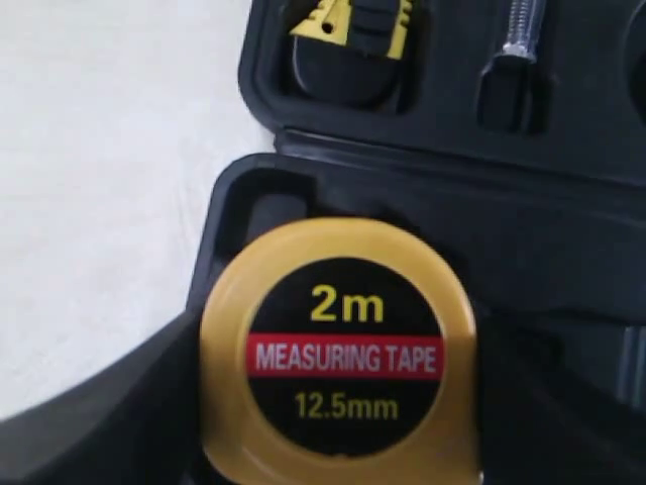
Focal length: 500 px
Report the point-to-point distance between the surface at <120, 344> and the surface at <297, 210>. 7.3 cm.
How far does the surface at <424, 440> lie from the point of view of this shot? 6.5 cm.
From this vantage point, how far off is the surface at <631, 230>? 13.7 cm.
whats closer to the camera the surface at <366, 367> or the surface at <120, 344> The surface at <366, 367>.
Say the depth of the surface at <48, 414>. 7.3 cm.
What's the z-distance of the surface at <51, 222> from the camera? 16.4 cm.
